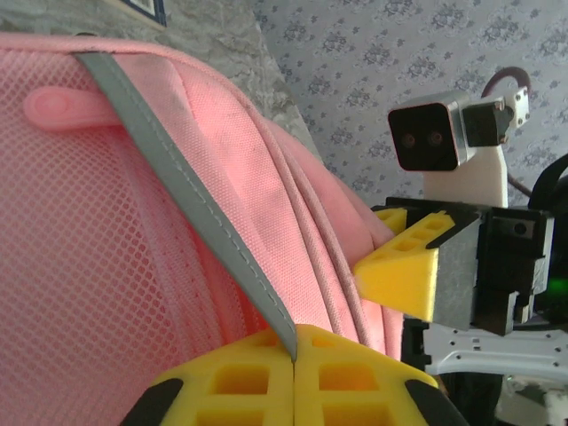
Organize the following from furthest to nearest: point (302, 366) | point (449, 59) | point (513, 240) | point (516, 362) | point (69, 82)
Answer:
point (449, 59)
point (516, 362)
point (513, 240)
point (69, 82)
point (302, 366)

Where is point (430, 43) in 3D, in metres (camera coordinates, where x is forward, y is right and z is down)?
(0.604, 0.260, -0.296)

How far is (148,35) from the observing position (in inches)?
16.12

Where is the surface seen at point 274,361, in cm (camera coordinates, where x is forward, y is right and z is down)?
(7.1, -0.2, 3.0)

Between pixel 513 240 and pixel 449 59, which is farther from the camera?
pixel 449 59

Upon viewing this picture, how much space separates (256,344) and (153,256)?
46 millimetres

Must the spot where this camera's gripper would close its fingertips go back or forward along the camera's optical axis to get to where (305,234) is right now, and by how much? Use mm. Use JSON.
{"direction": "forward", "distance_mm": 33}

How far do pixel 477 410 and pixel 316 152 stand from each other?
82.0cm

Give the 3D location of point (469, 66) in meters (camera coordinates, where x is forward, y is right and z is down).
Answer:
(0.595, 0.323, -0.254)

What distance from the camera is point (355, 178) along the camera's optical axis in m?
0.758

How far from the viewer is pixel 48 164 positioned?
10.1cm

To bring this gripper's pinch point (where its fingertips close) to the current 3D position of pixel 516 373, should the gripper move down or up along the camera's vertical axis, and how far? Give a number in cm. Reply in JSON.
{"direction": "down", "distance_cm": 16.1}

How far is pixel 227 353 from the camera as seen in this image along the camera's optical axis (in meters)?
0.074

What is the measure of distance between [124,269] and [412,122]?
17.0 cm

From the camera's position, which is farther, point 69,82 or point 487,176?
point 487,176

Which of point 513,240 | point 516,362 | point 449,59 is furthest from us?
point 449,59

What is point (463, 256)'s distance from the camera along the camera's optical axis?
0.542ft

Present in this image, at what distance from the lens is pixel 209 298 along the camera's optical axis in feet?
0.343

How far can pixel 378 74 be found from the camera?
65.7cm

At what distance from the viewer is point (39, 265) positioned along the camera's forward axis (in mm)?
98

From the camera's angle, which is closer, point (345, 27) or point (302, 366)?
point (302, 366)

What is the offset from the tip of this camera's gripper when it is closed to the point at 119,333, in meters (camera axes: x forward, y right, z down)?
(0.009, -0.050, 0.001)

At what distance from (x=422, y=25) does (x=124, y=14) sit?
481 mm

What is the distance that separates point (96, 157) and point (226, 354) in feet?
0.236

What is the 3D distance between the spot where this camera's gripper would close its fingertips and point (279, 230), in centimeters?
4.0

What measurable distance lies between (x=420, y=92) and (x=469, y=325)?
0.564 meters

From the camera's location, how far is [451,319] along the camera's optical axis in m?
0.166
